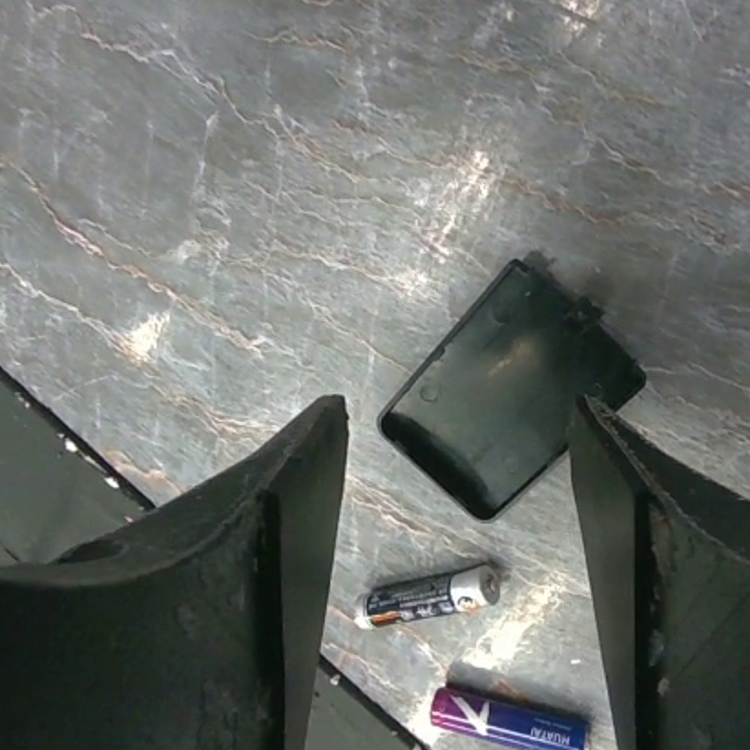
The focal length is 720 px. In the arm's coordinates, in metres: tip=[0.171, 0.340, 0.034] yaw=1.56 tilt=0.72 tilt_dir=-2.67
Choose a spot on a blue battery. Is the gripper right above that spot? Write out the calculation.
Blue battery: pixel (555, 736)
Spot straight below the gripper: (483, 387)
Error right in the picture ≈ 0.019 m
Error up in the picture ≈ -0.095 m
Picture right, in the arm's axes = (cos(yaw), sin(yaw)) = (cos(1.56), sin(1.56)) = (0.011, 1.000)
Picture up, in the arm's axes = (-sin(yaw), cos(yaw)) = (-1.000, 0.011)
Move = error right × picture right + error up × picture up = 0.019 × (0.011, 1.000) + (-0.095) × (-1.000, 0.011) = (0.095, 0.018) m
Target = tip + move = (0.171, 0.340) + (0.095, 0.018) = (0.266, 0.358) m
Length of the move = √(0.095² + 0.018²) = 0.097 m
Lined up (within 0.02 m)? 0.097 ≥ 0.02, so no
